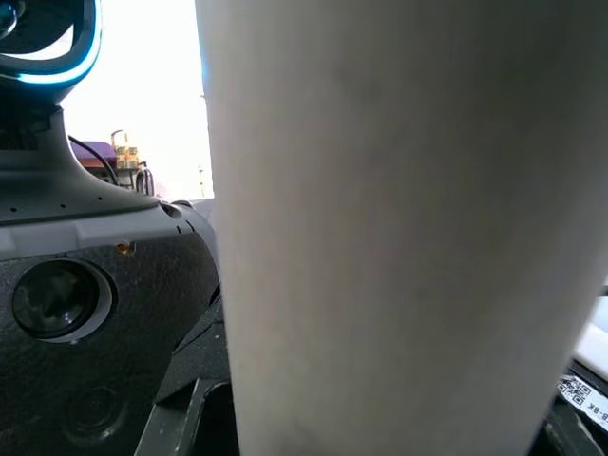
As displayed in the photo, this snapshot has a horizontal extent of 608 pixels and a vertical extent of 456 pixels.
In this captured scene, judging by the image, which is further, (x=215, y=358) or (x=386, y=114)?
(x=215, y=358)

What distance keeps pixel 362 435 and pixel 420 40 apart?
0.063 m

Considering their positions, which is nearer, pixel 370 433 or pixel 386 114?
pixel 386 114

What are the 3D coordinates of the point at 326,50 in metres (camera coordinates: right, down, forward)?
(0.002, -0.019, 0.042)

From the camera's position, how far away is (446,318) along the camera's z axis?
0.171ft

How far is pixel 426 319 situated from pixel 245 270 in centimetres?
2.7

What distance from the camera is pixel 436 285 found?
0.165ft

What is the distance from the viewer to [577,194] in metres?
0.050

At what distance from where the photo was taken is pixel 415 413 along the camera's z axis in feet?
0.209

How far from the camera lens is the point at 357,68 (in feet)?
0.143

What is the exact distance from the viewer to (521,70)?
0.043 m

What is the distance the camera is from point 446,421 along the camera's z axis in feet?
0.216

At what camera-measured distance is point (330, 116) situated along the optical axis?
1.89 inches

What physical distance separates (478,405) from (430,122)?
1.83 inches

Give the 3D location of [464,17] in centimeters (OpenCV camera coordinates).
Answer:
(1.6, -2.0, 3.8)

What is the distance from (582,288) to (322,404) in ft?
0.140

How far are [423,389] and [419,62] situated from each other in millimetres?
46

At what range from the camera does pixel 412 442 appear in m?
0.070

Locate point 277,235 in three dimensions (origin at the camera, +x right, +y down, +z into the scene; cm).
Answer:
(-0.4, 0.2, 5.5)
